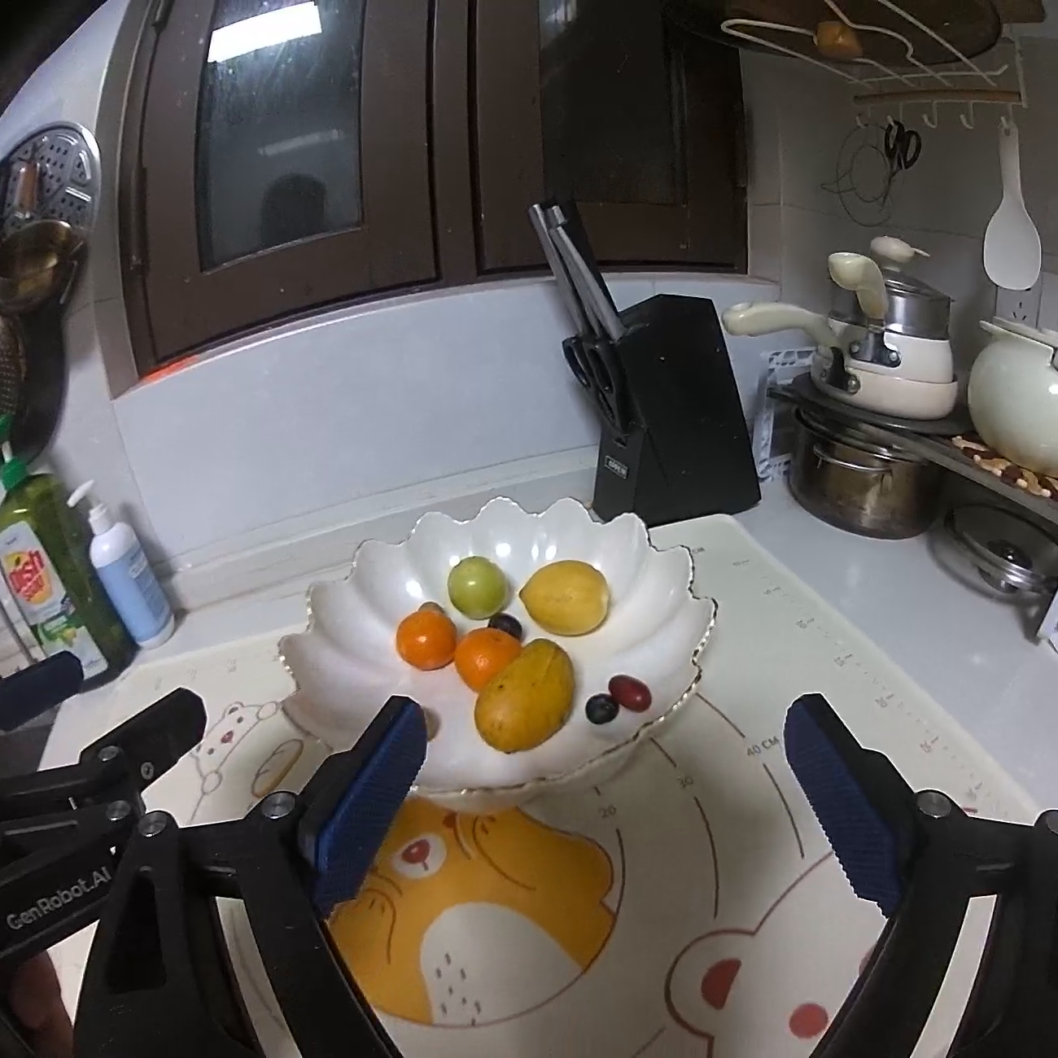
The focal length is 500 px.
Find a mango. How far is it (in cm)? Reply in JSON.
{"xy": [522, 706], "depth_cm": 27.4}
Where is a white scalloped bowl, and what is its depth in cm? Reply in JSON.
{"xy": [346, 666], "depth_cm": 32.3}
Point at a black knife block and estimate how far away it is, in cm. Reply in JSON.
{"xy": [685, 461], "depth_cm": 47.3}
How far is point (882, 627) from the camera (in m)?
0.38
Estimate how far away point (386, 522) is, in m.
0.49
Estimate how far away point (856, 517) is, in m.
0.49
